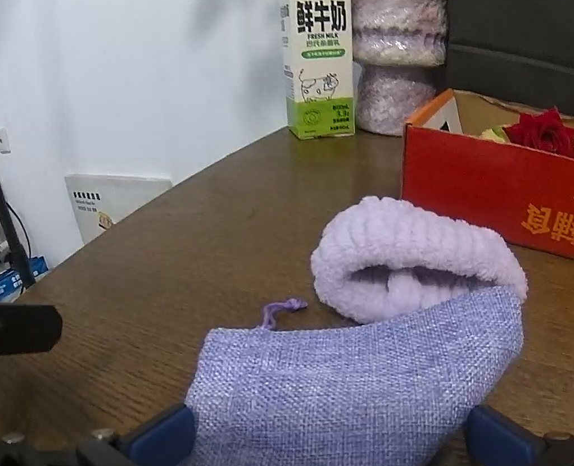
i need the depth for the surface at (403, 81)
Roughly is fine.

48cm

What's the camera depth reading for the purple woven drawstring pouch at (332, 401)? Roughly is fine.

12cm

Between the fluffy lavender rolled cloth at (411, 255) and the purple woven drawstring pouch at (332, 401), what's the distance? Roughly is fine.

8cm

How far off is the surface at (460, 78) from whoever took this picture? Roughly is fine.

44cm

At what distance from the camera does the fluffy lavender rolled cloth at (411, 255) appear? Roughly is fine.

17cm

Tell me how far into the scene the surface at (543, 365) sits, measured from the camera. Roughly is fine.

16cm

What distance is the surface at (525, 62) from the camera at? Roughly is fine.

39cm

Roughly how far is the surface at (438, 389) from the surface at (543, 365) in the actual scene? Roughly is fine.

9cm

